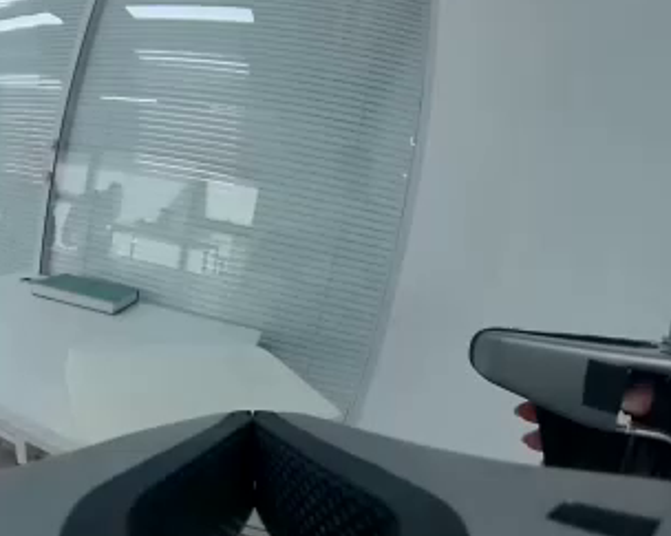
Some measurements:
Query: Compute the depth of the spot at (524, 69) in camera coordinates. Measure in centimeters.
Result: 86.5 cm
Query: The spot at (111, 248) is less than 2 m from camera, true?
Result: yep
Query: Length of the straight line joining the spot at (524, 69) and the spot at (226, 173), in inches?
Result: 36.2 in
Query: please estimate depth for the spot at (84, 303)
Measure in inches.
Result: 25.9 in
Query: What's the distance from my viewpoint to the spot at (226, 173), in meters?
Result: 0.846 m
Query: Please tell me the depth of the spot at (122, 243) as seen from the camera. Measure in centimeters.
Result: 83.3 cm
